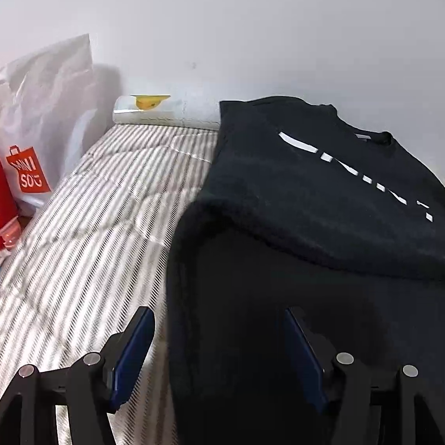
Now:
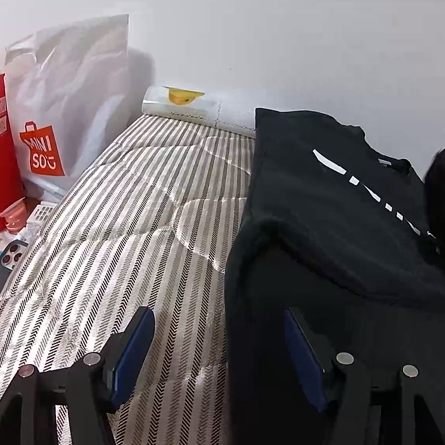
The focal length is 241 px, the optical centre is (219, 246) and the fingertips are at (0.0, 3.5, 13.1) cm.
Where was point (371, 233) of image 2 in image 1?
[345, 205]
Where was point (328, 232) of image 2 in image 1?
[290, 208]
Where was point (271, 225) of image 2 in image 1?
[214, 204]
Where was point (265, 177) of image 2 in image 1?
[222, 162]
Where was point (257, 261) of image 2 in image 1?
[206, 243]
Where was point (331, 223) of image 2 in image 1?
[295, 199]
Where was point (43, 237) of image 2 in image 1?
[23, 242]
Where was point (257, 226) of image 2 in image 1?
[200, 206]
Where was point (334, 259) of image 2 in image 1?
[294, 232]
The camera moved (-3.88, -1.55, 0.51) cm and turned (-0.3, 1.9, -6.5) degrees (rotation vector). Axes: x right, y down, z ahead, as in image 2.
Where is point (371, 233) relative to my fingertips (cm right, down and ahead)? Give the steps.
Match in image 1: (345, 205)
Lens distortion: too large to triangulate
Depth ≈ 23.1 cm
Right of the camera ≈ 17.1 cm
Down from the camera ≈ -1.5 cm
Offset = (right, down, depth) − fingertips = (17.1, -1.5, 23.1) − (0.0, 3.5, 13.1) = (17.1, -5.0, 10.0) cm
Between the fingers? no
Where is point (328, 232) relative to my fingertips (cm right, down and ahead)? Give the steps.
Match in image 1: (290, 208)
Lens distortion: too large to triangulate
Depth ≈ 20.2 cm
Right of the camera ≈ 9.9 cm
Down from the camera ≈ -1.2 cm
Offset = (right, down, depth) − fingertips = (9.9, -1.2, 20.2) − (0.0, 3.5, 13.1) = (9.9, -4.7, 7.1) cm
Between the fingers? no
